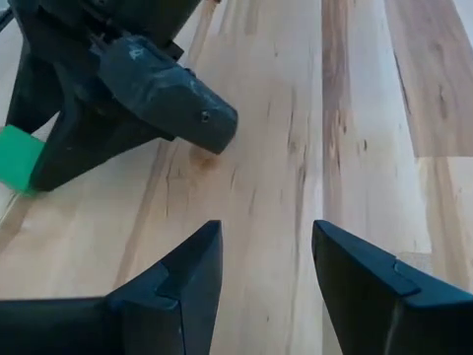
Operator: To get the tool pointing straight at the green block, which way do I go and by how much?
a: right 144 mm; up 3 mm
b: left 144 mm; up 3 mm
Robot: b
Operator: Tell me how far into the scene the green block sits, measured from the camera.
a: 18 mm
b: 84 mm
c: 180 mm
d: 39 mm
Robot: c
